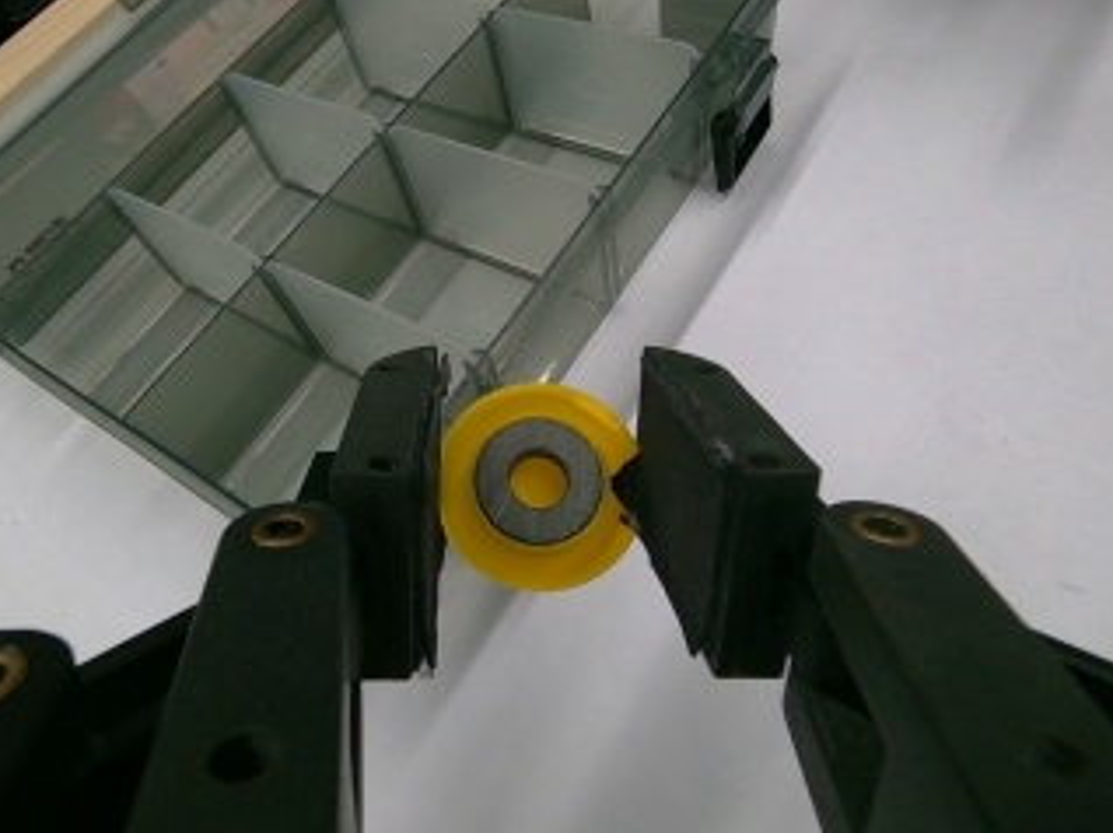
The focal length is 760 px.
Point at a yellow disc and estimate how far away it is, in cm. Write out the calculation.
Position in the image: (558, 565)
Opposite edges: (539, 386), (539, 589)
Span in the image = 589 - 386 = 203 px
Actual span: about 2.5 cm
Distance from the camera = focal length * actual span / span in the image = 760 * 2.5 / 203 = 9.4 cm
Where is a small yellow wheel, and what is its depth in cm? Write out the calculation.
Position in the image: (537, 446)
Opposite edges: (539, 386), (539, 589)
Span in the image = 589 - 386 = 203 px
Actual span: about 2.5 cm
Distance from the camera = focal length * actual span / span in the image = 760 * 2.5 / 203 = 9.4 cm
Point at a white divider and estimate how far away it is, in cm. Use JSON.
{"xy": [313, 134], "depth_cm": 21.8}
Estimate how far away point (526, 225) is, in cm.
19.3
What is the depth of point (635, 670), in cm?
15.5
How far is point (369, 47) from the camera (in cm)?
25.0
